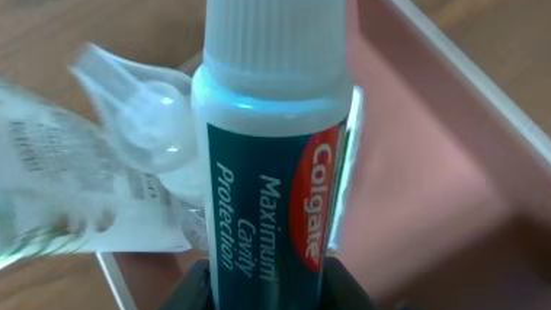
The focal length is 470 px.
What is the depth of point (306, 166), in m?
0.062
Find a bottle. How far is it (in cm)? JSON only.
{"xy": [271, 80], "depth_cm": 6.0}
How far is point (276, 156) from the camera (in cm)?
6.1
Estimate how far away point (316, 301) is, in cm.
7.6
